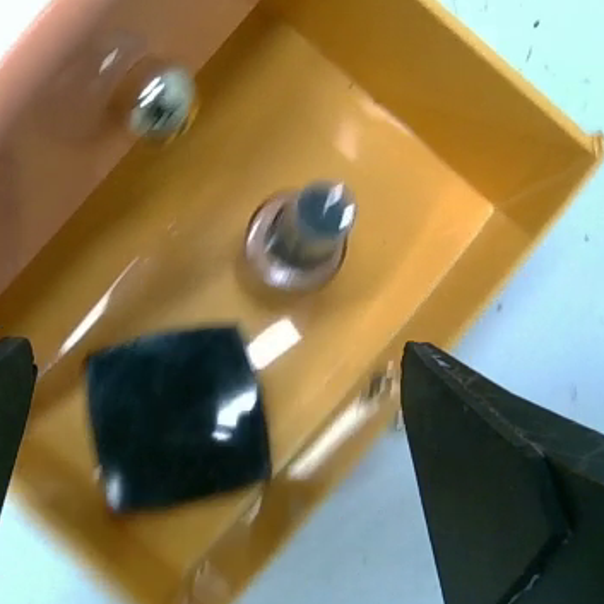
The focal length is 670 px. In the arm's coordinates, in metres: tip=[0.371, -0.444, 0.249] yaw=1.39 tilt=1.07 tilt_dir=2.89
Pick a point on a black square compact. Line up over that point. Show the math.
Black square compact: at (177, 418)
Spot straight below the gripper: (188, 376)
Error right in the image: about -0.004 m
Error up in the image: about -0.016 m
Image right, in the arm's axes = (cos(yaw), sin(yaw)) = (cos(1.39), sin(1.39)) = (0.180, 0.984)
Image up, in the arm's axes = (-sin(yaw), cos(yaw)) = (-0.984, 0.180)
Move = error right * image right + error up * image up = -0.004 * (0.180, 0.984) + (-0.016) * (-0.984, 0.180) = (0.015, -0.007) m
Goal = tip + move = (0.371, -0.444) + (0.015, -0.007) = (0.386, -0.451) m
Length of the move = sqrt(0.015^2 + (-0.007)^2) = 0.017 m
Lined up before the move (within 0.02 m)? 0.017 < 0.02, so yes
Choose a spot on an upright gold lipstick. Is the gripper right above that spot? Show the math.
Upright gold lipstick: at (302, 230)
Spot straight below the gripper: (188, 376)
Error right in the image: about 0.029 m
Error up in the image: about 0.040 m
Image right, in the arm's axes = (cos(yaw), sin(yaw)) = (cos(1.39), sin(1.39)) = (0.180, 0.984)
Image up, in the arm's axes = (-sin(yaw), cos(yaw)) = (-0.984, 0.180)
Move = error right * image right + error up * image up = 0.029 * (0.180, 0.984) + 0.040 * (-0.984, 0.180) = (-0.034, 0.036) m
Goal = tip + move = (0.371, -0.444) + (-0.034, 0.036) = (0.337, -0.408) m
Length of the move = sqrt((-0.034)^2 + 0.036^2) = 0.050 m
Lined up (within 0.02 m)? 0.050 >= 0.02, so no
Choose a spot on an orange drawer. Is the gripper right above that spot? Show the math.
Orange drawer: at (438, 88)
Spot straight below the gripper: (188, 376)
Error right in the image: about 0.095 m
Error up in the image: about 0.112 m
Image right, in the arm's axes = (cos(yaw), sin(yaw)) = (cos(1.39), sin(1.39)) = (0.180, 0.984)
Image up, in the arm's axes = (-sin(yaw), cos(yaw)) = (-0.984, 0.180)
Move = error right * image right + error up * image up = 0.095 * (0.180, 0.984) + 0.112 * (-0.984, 0.180) = (-0.093, 0.114) m
Goal = tip + move = (0.371, -0.444) + (-0.093, 0.114) = (0.278, -0.330) m
Length of the move = sqrt((-0.093)^2 + 0.114^2) = 0.147 m
Lined up (within 0.02 m)? 0.147 >= 0.02, so no
